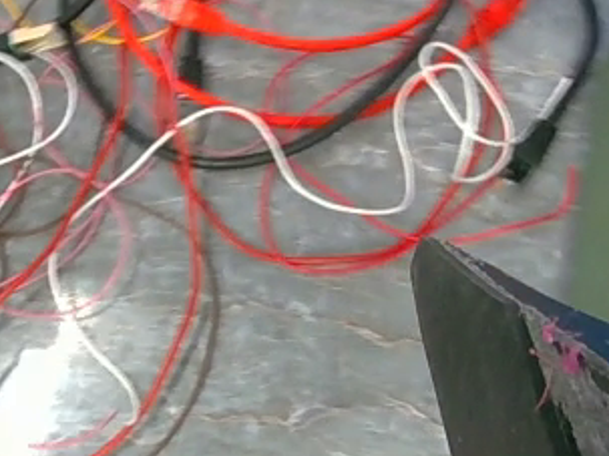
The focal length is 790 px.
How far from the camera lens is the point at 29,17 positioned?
0.399 m

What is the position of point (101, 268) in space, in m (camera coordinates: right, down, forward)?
(-0.097, 0.019, 0.370)

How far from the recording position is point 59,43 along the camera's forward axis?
37.4 cm

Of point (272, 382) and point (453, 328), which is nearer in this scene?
point (453, 328)

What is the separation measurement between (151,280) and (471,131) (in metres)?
0.171

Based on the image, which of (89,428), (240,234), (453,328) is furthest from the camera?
(240,234)

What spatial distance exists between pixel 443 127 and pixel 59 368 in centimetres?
21.7

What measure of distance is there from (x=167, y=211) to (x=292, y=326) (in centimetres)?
8.0

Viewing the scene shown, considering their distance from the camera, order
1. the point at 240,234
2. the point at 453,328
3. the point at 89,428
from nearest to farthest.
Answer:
the point at 453,328 → the point at 89,428 → the point at 240,234

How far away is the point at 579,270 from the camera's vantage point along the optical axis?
1.209 ft

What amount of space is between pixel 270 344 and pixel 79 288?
94mm

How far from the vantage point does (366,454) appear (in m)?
0.358

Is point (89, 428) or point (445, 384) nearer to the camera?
point (445, 384)

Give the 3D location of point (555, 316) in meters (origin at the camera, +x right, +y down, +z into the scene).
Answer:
(0.032, 0.011, 0.109)

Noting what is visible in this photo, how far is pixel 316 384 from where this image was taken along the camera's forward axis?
0.364 m

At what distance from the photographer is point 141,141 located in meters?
0.380

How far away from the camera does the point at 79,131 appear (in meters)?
0.384

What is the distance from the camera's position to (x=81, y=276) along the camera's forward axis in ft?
1.210

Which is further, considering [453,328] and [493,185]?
[493,185]

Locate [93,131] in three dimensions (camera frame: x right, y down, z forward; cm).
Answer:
(-10.6, -4.8, 38.4)

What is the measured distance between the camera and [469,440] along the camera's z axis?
128mm

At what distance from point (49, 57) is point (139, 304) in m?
0.137

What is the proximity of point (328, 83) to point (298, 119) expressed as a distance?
28 millimetres
